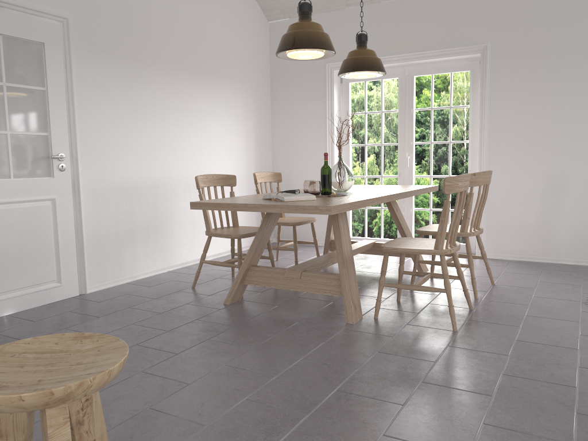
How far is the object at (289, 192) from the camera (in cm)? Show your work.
Edge pixels: (278, 192), (299, 190)
Physical size ≈ 14.2 cm
Size in the image = √((299 - 278)² + (192 - 190)²) = 21 px
Focal length ≈ 510 px
Depth = focal length · physical size / size in the image = 510 · 14.2 / 21 = 344.9 cm
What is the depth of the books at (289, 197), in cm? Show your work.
Edge pixels: (262, 196), (316, 198)
Physical size ≈ 34.7 cm
Size in the image = √((316 - 262)² + (198 - 196)²) = 54 px
Depth = focal length · physical size / size in the image = 510 · 34.7 / 54 = 327.7 cm
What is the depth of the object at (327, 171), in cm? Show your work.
Edge pixels: (326, 152), (326, 195)
Physical size ≈ 31.0 cm
Size in the image = 195 - 152 = 43 px
Depth = focal length · physical size / size in the image = 510 · 31.0 / 43 = 367.7 cm
